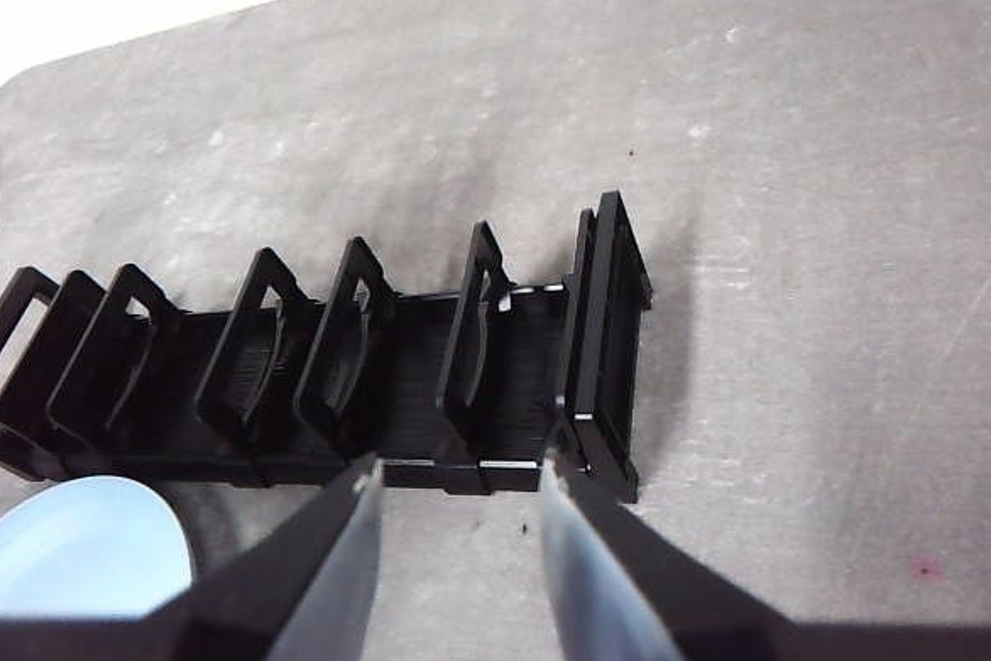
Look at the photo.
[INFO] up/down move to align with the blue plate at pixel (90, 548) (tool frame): 21.2 cm down
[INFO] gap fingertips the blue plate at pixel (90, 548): 40.4 cm
